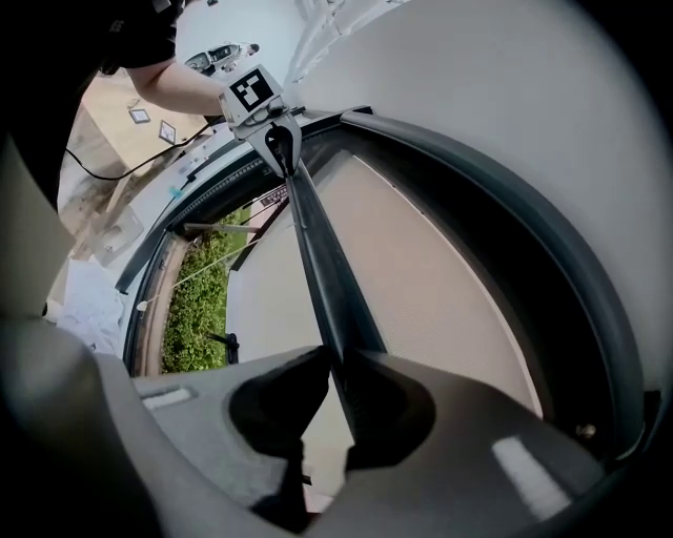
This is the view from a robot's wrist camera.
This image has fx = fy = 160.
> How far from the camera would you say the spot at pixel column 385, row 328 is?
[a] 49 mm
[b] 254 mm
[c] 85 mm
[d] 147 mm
[b]
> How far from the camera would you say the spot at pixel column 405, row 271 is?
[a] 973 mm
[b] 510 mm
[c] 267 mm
[c]
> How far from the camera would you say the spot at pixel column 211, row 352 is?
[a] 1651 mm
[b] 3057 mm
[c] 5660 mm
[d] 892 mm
[b]
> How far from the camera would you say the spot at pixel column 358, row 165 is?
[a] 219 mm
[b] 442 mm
[b]
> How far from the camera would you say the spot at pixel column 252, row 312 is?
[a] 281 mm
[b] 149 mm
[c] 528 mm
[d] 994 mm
[c]
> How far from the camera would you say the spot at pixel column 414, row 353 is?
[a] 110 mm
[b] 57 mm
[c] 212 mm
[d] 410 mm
[c]
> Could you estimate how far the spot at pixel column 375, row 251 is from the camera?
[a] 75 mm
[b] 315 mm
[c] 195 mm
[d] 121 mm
[b]
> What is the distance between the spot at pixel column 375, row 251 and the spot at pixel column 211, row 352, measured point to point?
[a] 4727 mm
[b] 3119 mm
[a]
